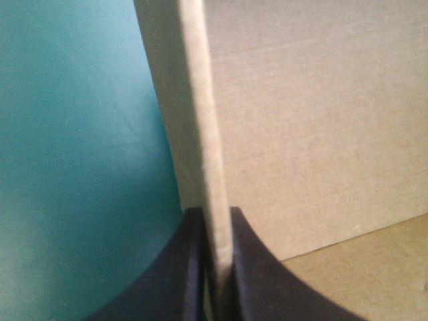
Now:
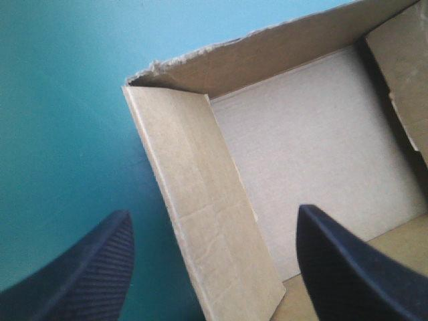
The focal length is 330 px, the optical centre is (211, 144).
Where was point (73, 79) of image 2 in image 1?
[58, 31]
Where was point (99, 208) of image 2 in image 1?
[68, 190]
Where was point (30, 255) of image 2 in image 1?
out of view
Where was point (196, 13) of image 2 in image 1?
out of view
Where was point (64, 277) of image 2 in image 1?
on the gripper
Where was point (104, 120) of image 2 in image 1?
[88, 87]
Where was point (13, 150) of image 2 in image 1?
out of view
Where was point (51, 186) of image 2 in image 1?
[12, 154]
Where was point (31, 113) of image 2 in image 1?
out of view
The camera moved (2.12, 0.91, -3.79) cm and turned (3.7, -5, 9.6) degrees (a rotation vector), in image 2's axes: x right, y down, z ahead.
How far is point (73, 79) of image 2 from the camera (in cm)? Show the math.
In image 1: (58, 31)
Lens distortion: small
Corrected for the turn = (58, 31) rotated by (-3.7, 5, -9.6) degrees = (80, 81)
Shift in x = 80 − 73 = 7 px, too small to triangulate
Estimated depth ≈ 30.3 cm
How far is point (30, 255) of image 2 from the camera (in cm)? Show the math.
In image 1: out of view, so can't triangulate
Estimated depth ≈ 28.0 cm
